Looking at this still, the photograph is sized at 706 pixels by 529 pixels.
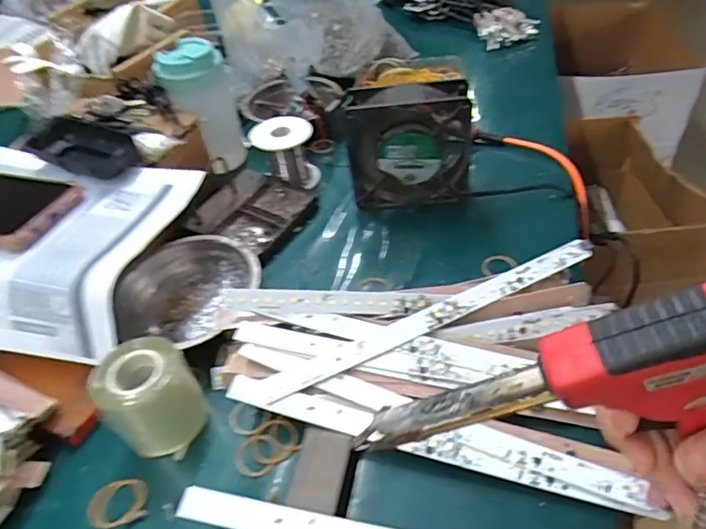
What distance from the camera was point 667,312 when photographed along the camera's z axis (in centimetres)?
19.2

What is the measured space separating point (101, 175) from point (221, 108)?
18.3cm

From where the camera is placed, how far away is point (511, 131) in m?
0.69

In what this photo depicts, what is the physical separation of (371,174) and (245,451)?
0.983ft

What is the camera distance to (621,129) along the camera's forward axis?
106.9 cm

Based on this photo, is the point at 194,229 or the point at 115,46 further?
the point at 115,46

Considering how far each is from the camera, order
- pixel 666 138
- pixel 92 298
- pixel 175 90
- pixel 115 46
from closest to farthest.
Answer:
pixel 92 298 → pixel 175 90 → pixel 115 46 → pixel 666 138

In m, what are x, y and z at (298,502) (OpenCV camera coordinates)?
(-0.033, 0.146, 0.306)

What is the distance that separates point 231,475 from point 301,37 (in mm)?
585

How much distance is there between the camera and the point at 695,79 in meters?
1.21

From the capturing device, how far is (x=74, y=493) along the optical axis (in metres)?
0.35

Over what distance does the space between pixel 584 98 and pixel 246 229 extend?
3.348 feet

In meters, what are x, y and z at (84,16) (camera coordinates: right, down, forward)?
(-0.494, -0.456, 0.921)

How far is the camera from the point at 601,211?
1.08m

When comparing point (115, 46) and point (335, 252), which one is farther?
point (115, 46)

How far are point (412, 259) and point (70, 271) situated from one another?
28.5 centimetres

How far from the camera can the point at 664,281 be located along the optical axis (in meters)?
0.89

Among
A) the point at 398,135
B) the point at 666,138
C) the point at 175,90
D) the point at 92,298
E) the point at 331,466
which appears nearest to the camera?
the point at 331,466

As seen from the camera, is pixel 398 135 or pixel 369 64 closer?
pixel 398 135

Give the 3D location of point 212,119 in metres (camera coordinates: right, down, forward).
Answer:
(-0.164, -0.169, 0.583)

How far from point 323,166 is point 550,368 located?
0.45 m

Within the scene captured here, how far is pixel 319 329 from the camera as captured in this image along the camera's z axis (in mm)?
387

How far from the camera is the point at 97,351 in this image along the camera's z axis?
380 mm
